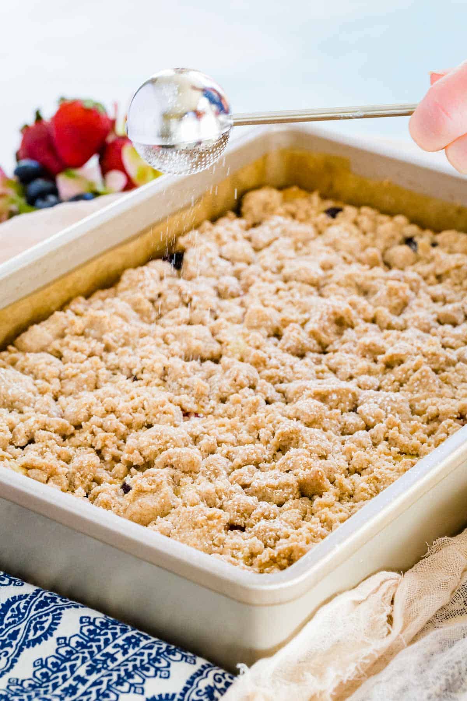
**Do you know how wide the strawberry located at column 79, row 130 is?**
0.040 m.

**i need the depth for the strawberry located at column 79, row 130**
0.787 m.

